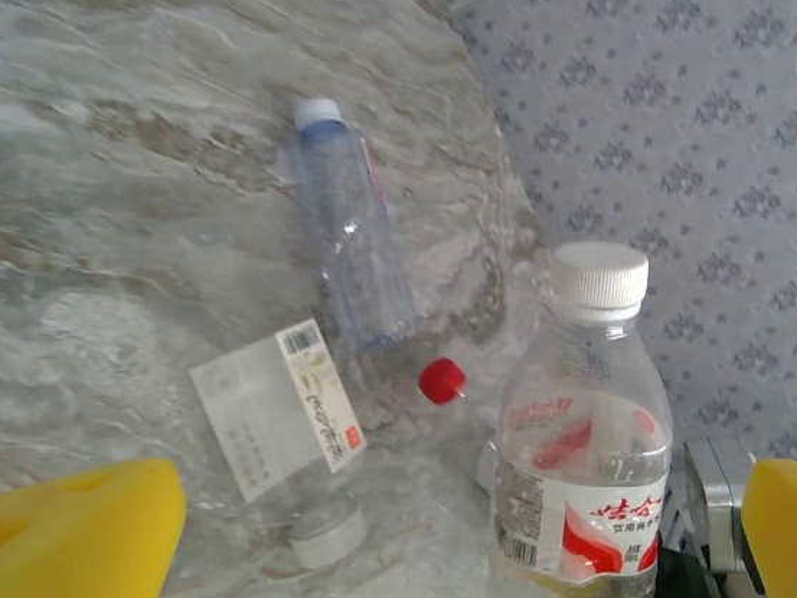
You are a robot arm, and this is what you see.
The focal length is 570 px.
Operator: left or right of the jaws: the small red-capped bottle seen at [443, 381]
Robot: Left.
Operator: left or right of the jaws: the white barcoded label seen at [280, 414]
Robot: Left.
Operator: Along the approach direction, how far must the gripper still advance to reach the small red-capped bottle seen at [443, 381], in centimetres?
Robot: Roughly 27.0 cm.
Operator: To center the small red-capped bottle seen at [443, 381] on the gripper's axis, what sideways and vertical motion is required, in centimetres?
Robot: 1.2 cm left; 17.2 cm down.
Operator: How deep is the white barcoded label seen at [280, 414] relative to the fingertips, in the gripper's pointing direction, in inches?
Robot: Roughly 7.9 in.
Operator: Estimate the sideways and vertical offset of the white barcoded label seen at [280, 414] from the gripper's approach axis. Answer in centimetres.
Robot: 10.8 cm left; 14.8 cm down.
